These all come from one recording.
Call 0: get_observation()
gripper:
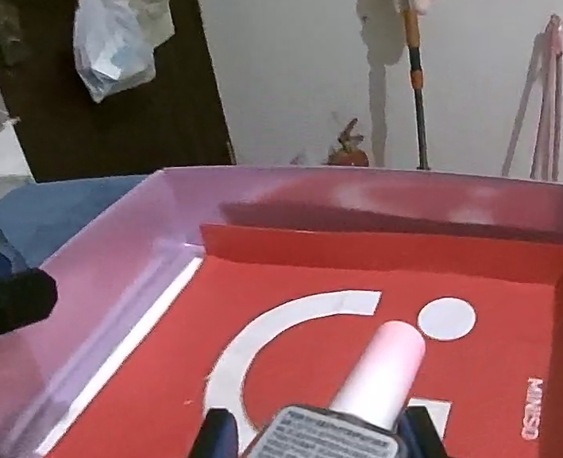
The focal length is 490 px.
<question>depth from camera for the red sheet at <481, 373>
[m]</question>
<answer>0.223m</answer>
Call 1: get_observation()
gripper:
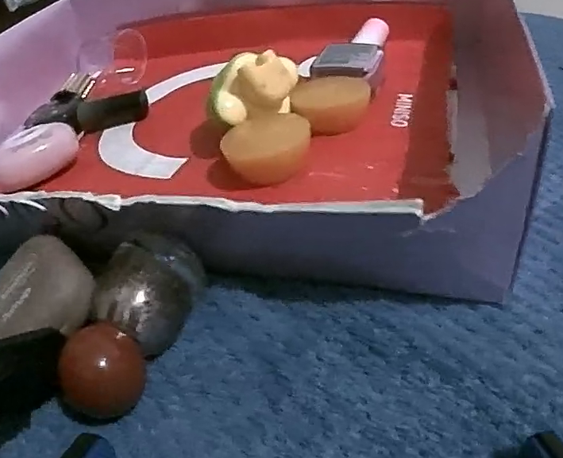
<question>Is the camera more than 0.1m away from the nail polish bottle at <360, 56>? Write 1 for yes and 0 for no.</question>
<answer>1</answer>
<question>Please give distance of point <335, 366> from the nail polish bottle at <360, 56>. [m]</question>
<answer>0.173m</answer>
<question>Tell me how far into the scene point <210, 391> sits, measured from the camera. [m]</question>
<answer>0.134m</answer>
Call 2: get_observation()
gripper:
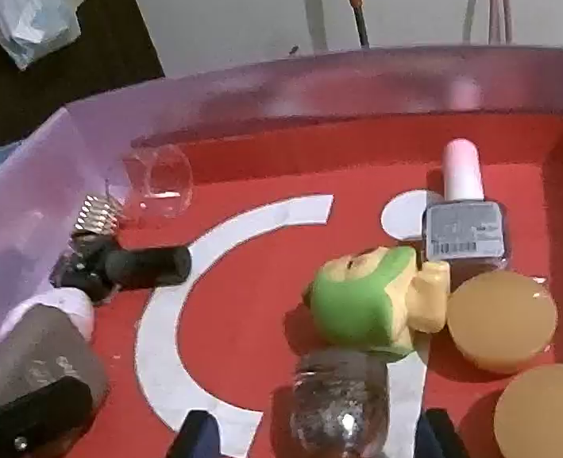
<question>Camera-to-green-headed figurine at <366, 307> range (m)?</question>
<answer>0.149m</answer>
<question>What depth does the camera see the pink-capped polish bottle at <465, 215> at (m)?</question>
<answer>0.180m</answer>
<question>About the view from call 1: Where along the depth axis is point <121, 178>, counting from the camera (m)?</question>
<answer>0.227m</answer>
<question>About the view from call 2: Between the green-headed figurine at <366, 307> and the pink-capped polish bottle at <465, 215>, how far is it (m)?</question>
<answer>0.062m</answer>
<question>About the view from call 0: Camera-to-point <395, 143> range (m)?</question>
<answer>1.508m</answer>
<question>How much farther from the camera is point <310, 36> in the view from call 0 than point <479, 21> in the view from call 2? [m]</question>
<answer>0.223m</answer>
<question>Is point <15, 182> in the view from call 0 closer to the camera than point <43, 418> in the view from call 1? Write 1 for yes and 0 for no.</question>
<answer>0</answer>
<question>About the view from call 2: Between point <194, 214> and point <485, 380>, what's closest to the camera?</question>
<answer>Point <485, 380></answer>
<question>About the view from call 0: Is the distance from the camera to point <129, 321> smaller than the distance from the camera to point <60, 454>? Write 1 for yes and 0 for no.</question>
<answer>0</answer>
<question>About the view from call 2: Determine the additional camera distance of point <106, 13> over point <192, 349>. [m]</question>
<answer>1.083m</answer>
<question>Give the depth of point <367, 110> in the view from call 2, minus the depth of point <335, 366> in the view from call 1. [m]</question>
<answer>0.103m</answer>
